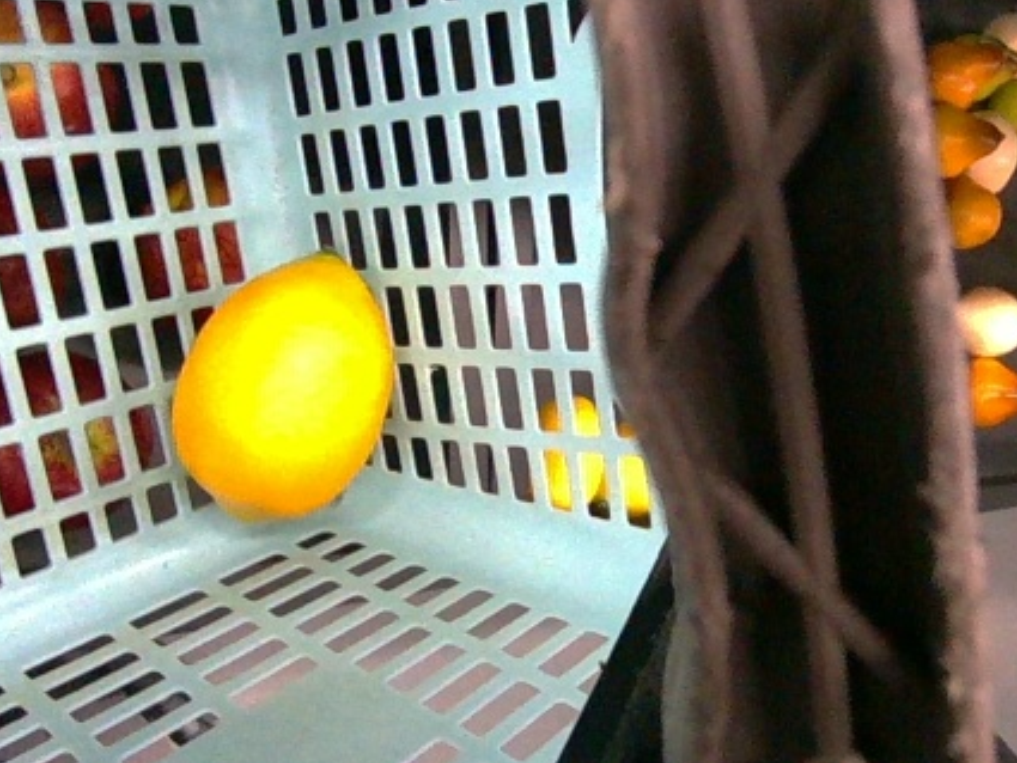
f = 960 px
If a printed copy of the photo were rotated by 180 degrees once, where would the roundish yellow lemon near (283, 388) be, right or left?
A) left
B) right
B
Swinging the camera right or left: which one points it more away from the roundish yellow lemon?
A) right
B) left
A
